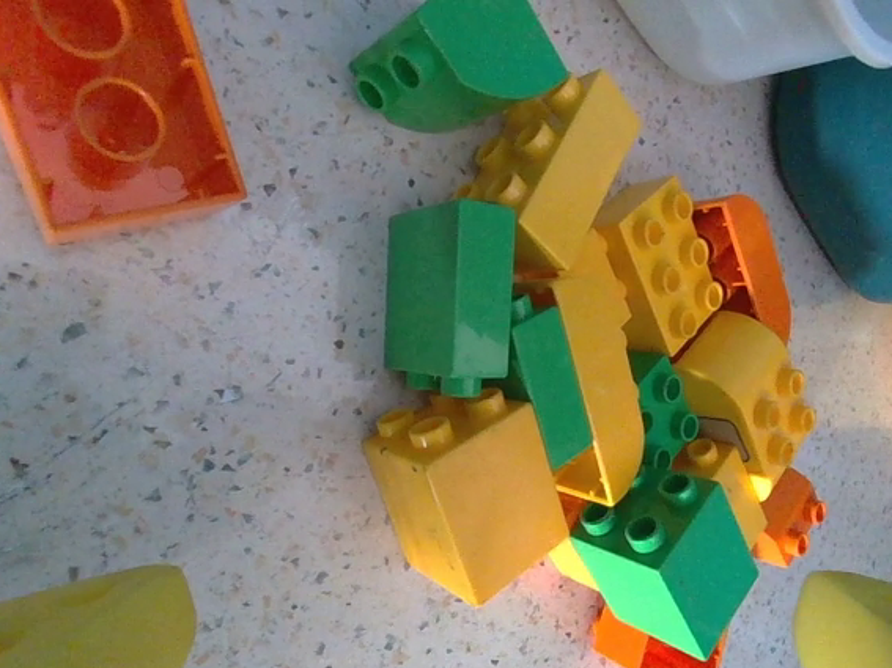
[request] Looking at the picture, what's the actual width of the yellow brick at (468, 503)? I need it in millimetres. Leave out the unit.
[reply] 43
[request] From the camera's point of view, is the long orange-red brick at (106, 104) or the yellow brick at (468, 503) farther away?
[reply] yellow brick
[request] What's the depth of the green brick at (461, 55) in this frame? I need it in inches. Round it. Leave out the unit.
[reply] 5
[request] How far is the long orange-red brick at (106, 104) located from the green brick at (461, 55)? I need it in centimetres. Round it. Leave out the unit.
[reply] 7
